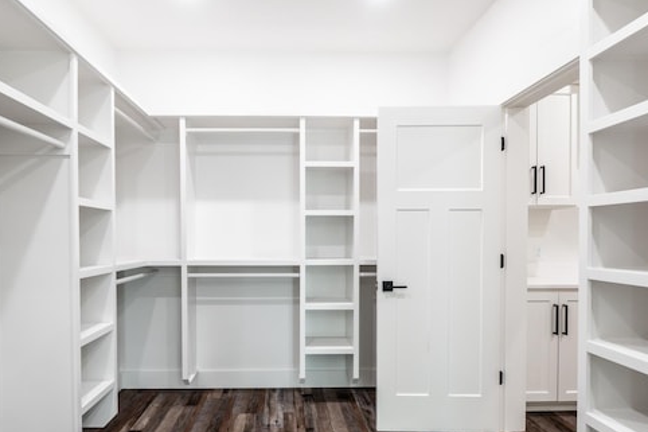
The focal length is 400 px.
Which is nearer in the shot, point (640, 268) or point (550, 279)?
point (640, 268)

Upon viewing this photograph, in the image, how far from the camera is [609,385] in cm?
173

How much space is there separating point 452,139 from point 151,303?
8.53 ft

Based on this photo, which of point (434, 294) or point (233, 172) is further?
point (233, 172)

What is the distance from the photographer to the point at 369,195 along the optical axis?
3436mm

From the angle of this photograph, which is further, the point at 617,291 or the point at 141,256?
the point at 141,256

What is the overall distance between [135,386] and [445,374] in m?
2.44

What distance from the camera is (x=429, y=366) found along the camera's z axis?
101 inches

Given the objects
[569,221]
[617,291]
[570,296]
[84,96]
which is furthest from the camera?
[569,221]

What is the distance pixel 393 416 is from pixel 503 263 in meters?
1.19

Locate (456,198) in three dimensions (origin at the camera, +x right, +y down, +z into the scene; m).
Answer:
(0.82, -0.10, 2.61)

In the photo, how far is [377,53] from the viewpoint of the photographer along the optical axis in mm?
3437

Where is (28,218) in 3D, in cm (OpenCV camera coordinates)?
(-144, 1, 187)

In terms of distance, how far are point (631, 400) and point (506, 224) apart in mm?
1154

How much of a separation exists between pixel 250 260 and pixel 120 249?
1.16 meters

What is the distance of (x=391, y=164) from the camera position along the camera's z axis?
2616mm

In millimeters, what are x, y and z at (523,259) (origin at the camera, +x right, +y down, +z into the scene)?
(1243, 278, 2637)

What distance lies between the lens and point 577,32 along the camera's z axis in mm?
2051

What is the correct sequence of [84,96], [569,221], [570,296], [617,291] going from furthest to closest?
[569,221] → [570,296] → [84,96] → [617,291]

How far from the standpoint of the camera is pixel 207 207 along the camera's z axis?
3.34 m

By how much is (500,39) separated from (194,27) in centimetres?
207

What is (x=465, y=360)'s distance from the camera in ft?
8.50

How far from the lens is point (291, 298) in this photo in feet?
11.0
